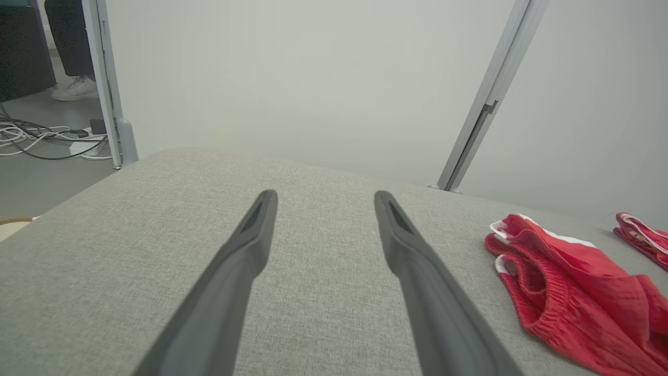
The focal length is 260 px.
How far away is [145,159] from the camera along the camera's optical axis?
407mm

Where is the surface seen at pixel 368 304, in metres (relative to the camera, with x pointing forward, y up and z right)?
(0.218, -0.106, 0.031)

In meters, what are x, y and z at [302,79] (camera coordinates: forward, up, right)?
(0.660, 0.262, -0.075)

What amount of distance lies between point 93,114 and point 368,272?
71.30 inches

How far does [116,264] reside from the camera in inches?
8.48

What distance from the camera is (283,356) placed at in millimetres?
175

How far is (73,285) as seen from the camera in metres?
0.193

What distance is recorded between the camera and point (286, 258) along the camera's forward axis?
24.8 cm

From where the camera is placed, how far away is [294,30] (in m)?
0.608

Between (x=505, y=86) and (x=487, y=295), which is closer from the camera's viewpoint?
(x=487, y=295)

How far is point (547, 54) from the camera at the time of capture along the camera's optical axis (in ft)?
1.874

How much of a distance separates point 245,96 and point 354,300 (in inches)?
25.12

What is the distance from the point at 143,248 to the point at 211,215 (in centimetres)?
6.9

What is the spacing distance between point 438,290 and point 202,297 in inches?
2.27

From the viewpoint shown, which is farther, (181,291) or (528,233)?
(528,233)

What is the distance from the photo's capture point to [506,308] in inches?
9.24

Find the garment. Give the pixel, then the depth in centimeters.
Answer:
[569,293], 20.4 centimeters

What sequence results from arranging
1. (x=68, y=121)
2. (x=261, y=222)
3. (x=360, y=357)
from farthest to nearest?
(x=68, y=121) → (x=360, y=357) → (x=261, y=222)
